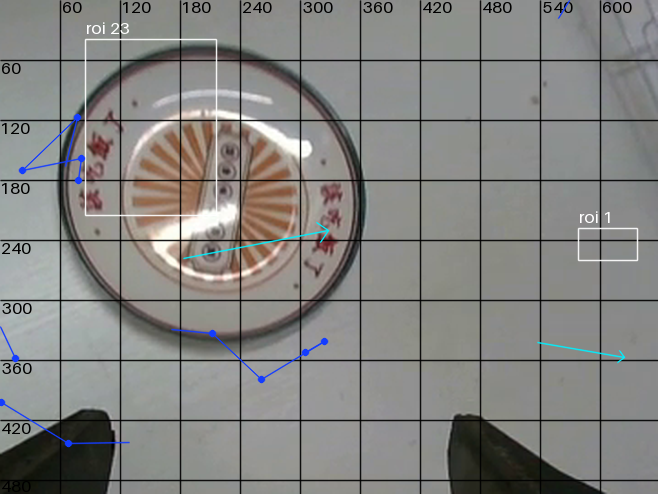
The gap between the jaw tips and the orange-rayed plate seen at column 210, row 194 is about 30.8 cm.
